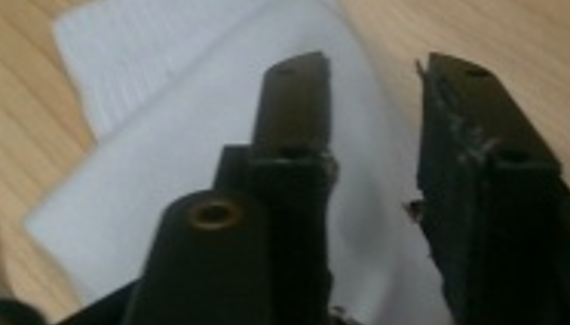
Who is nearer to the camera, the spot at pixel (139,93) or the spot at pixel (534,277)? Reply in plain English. Of the spot at pixel (139,93) and the spot at pixel (534,277), the one in front from the camera's view is the spot at pixel (534,277).
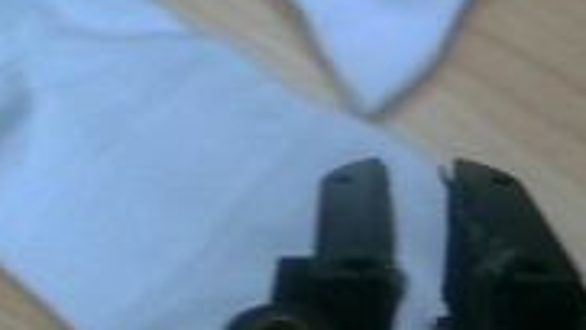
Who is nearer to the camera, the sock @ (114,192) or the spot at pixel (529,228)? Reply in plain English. Of the sock @ (114,192) and the spot at pixel (529,228), the one in front from the camera's view is the spot at pixel (529,228).
